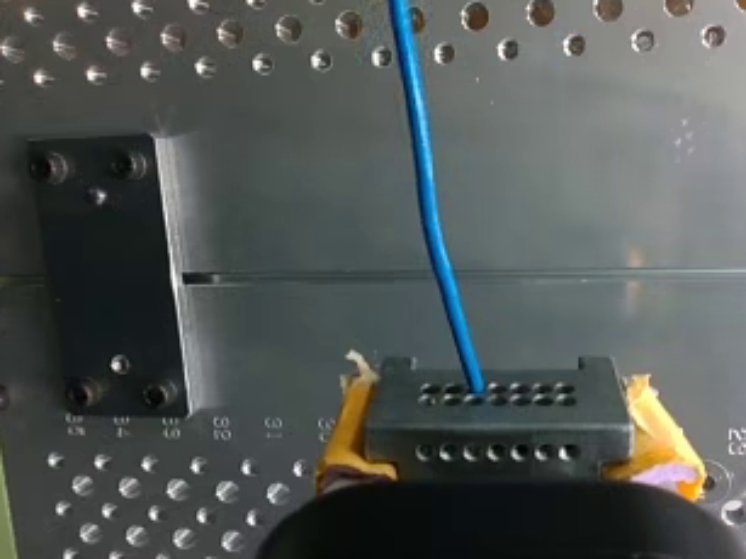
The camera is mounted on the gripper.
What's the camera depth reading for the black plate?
Around 10.1 inches.
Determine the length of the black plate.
Around 3.9 inches.
